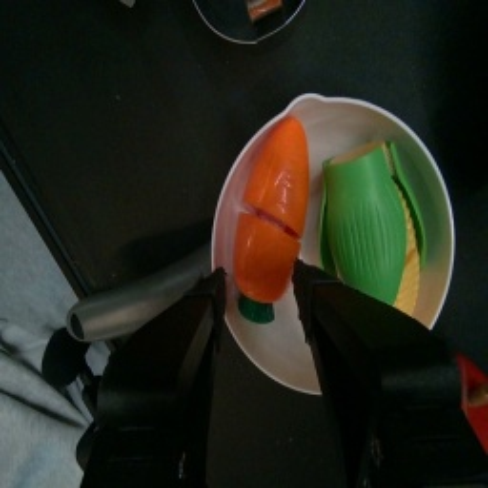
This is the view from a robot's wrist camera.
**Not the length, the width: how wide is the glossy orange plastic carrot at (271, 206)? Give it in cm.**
3.2 centimeters

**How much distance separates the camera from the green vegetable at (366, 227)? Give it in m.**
0.135 meters

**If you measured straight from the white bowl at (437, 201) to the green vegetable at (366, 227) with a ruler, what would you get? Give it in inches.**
1.3 inches

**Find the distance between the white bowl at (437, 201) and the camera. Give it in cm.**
13.6 centimeters

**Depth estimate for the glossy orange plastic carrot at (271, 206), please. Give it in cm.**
15.2 centimeters

